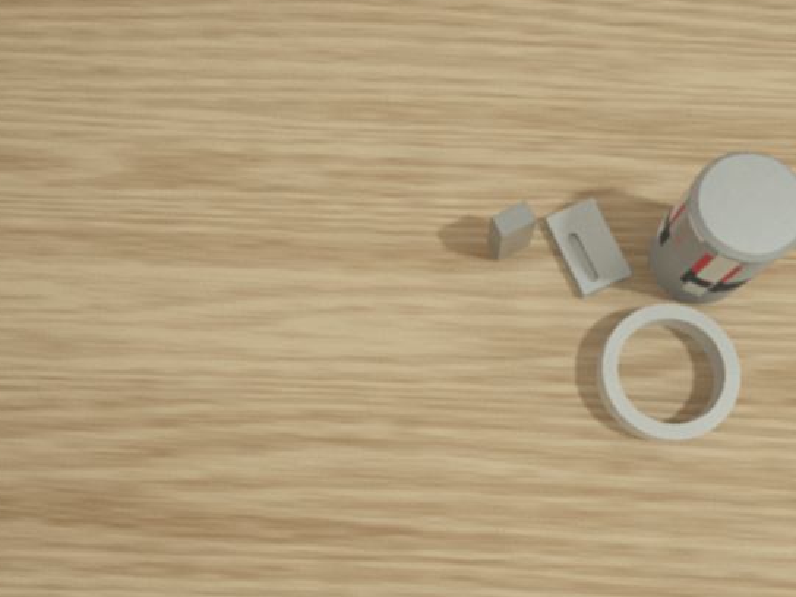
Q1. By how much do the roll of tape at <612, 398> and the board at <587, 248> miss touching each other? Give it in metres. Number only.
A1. 0.028

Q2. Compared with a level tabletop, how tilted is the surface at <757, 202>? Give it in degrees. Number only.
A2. 0

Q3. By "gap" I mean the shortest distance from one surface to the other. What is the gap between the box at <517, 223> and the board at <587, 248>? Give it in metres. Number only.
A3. 0.018

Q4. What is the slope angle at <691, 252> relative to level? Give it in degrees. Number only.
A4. 90

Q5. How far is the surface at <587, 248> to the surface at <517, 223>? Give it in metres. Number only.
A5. 0.073

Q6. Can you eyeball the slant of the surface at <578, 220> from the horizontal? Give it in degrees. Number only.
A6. 0

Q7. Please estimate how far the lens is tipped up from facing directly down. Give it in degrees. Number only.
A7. 16

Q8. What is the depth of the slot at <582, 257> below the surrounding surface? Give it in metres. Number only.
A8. 0.005

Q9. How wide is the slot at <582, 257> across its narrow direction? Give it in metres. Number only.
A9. 0.008

